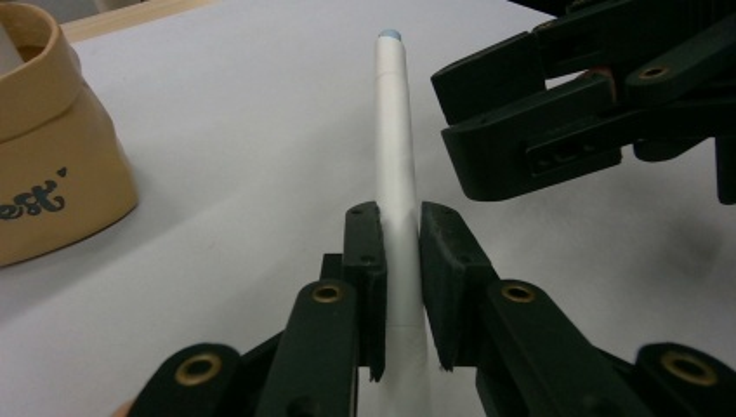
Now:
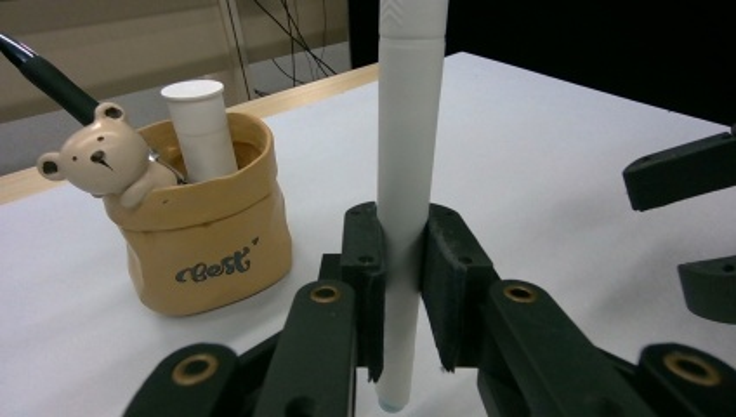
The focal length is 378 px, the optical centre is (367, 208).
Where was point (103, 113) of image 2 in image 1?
out of view
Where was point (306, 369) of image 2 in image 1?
on the gripper
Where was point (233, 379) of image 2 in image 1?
on the gripper
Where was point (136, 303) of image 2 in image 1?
out of view
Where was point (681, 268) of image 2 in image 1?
moved
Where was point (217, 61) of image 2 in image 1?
out of view
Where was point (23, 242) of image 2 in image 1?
out of view
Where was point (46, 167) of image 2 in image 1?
out of view
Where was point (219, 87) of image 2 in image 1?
out of view
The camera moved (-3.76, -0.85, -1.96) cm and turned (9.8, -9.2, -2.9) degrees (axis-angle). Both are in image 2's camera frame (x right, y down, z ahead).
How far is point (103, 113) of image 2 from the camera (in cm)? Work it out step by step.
In image 1: out of view, so can't triangulate
Depth ≈ 13.6 cm
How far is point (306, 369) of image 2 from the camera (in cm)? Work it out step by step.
In image 1: it moves with the camera, so can't triangulate
Depth ≈ 5.2 cm
